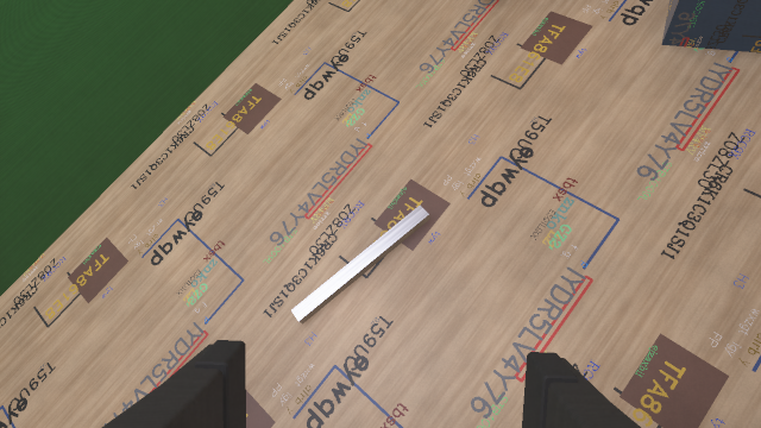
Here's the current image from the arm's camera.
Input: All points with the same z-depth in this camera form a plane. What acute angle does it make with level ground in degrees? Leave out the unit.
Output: 29
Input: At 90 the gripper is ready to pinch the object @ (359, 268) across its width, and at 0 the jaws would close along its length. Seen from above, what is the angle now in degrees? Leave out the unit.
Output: 39
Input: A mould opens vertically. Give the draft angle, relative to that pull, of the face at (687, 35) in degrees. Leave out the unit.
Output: 0
